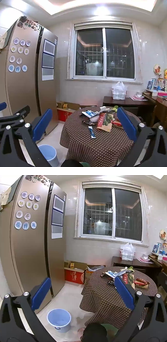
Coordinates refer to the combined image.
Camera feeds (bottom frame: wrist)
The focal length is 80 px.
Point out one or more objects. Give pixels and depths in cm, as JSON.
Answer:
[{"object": "pale blue bin", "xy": [59, 320], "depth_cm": 70.3}, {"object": "red packet", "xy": [142, 282], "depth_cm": 42.8}]

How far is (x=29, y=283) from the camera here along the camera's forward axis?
0.67 meters

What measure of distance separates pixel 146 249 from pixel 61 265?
1688 millimetres

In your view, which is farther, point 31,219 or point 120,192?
point 120,192

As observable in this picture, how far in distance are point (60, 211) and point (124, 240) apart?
48.83 inches

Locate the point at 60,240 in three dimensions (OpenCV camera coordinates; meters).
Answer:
(-0.359, -0.279, 1.178)

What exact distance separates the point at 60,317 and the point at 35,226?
1043 millimetres

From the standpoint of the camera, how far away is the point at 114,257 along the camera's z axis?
1341 millimetres

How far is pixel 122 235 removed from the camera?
1.42m

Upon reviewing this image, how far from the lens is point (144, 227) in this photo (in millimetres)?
1177

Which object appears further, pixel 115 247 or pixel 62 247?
pixel 115 247

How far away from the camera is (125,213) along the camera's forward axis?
1.27m

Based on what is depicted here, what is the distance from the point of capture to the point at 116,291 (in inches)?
16.30

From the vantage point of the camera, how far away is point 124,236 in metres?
1.42

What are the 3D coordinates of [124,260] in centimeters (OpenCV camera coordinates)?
(69.2, 4.2, 121.9)

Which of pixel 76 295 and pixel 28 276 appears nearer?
pixel 28 276

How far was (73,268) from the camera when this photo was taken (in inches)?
63.47

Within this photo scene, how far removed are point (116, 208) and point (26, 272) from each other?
5.994 ft
